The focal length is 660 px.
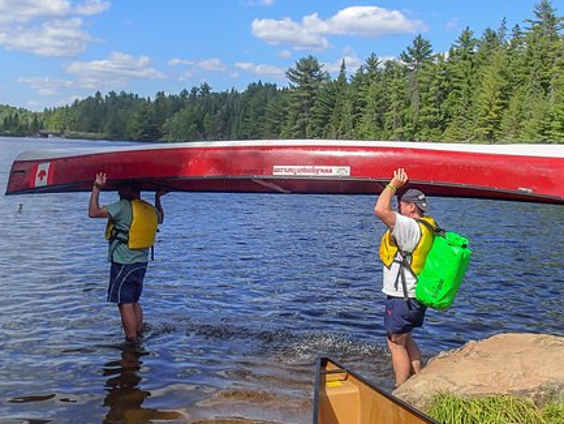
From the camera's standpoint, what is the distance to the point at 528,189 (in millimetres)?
7415

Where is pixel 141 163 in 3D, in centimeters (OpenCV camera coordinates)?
(-184, -63, 863)

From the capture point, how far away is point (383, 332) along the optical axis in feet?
33.7

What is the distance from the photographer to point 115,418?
6.61 meters

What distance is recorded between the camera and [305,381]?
25.5 feet

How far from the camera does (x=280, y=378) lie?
786 cm

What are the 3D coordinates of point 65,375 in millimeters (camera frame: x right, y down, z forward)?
(-2558, 1926, 7776)

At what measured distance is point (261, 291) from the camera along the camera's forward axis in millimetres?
12913

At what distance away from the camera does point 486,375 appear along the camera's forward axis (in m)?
6.08

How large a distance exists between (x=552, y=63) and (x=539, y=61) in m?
1.49

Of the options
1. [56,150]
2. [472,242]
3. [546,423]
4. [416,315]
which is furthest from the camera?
[472,242]

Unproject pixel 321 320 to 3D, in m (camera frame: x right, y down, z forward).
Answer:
(0.64, 1.79, 10.91)

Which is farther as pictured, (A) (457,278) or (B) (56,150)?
(B) (56,150)

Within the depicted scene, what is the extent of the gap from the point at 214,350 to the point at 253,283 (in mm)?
4721

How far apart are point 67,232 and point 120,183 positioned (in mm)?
12052

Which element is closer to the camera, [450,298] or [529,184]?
[450,298]

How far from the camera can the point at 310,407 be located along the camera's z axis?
6932mm

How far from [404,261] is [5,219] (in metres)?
18.8

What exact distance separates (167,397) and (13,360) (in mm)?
2364

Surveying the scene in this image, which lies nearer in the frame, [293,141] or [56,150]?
[293,141]

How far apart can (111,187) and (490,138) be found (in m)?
72.9

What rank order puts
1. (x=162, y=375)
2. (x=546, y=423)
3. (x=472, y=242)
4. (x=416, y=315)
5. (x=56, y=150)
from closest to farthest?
(x=546, y=423) < (x=416, y=315) < (x=162, y=375) < (x=56, y=150) < (x=472, y=242)

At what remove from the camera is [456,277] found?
6229 mm
